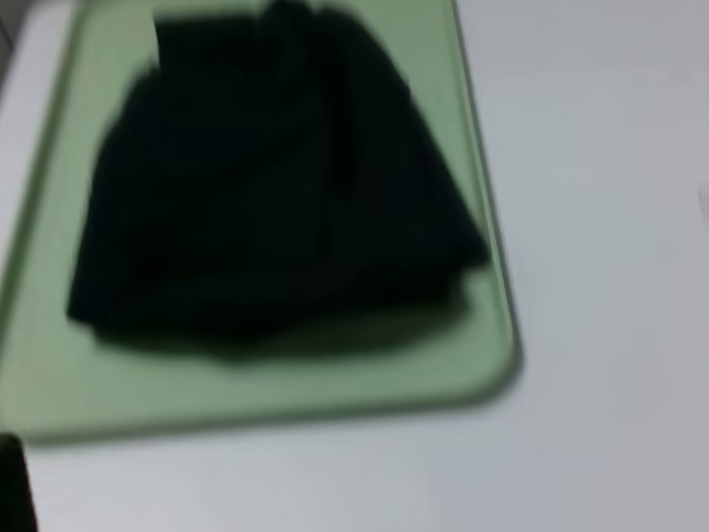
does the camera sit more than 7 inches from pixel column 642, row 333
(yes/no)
yes

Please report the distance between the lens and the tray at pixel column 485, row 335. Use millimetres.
around 428 millimetres

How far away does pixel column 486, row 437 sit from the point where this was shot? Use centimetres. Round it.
around 40 centimetres

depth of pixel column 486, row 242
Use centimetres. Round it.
around 46 centimetres

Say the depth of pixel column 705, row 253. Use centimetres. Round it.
around 45 centimetres

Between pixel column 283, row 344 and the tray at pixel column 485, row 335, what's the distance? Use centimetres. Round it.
around 10 centimetres

